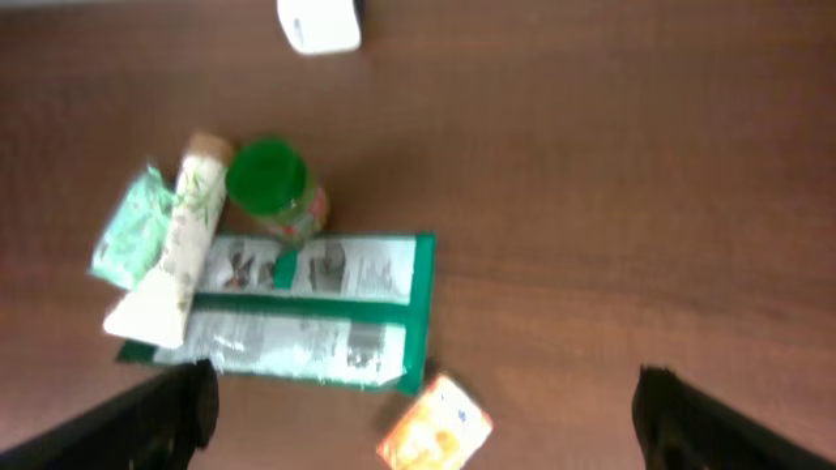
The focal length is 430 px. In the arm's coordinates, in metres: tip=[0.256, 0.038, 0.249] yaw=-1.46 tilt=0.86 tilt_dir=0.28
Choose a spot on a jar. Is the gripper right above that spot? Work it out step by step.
Jar: pixel (274, 188)
Going straight down, the gripper lands at: (475, 412)
Gap right in the picture ≈ -0.151 m
Gap up in the picture ≈ 0.165 m
Picture right, in the arm's axes = (cos(yaw), sin(yaw)) = (cos(-1.46), sin(-1.46)) = (0.111, -0.994)
Picture up, in the arm's axes = (-sin(yaw), cos(yaw)) = (0.994, 0.111)
Move = gap right * picture right + gap up * picture up = -0.151 * (0.111, -0.994) + 0.165 * (0.994, 0.111) = (0.147, 0.168) m
Target = tip + move = (0.256, 0.038) + (0.147, 0.168) = (0.403, 0.206) m
Length of the move = sqrt(0.147^2 + 0.168^2) = 0.223 m
Lined up (within 0.02 m)? 0.223 >= 0.02, so no
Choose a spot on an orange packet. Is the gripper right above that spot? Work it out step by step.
Orange packet: pixel (439, 432)
Going straight down, the gripper lands at: (475, 412)
Gap right in the picture ≈ -0.027 m
Gap up in the picture ≈ -0.014 m
Picture right, in the arm's axes = (cos(yaw), sin(yaw)) = (cos(-1.46), sin(-1.46)) = (0.111, -0.994)
Picture up, in the arm's axes = (-sin(yaw), cos(yaw)) = (0.994, 0.111)
Move = gap right * picture right + gap up * picture up = -0.027 * (0.111, -0.994) + (-0.014) * (0.994, 0.111) = (-0.017, 0.025) m
Target = tip + move = (0.256, 0.038) + (-0.017, 0.025) = (0.239, 0.063) m
Length of the move = sqrt((-0.017)^2 + 0.025^2) = 0.030 m
Lined up (within 0.02 m)? 0.030 >= 0.02, so no
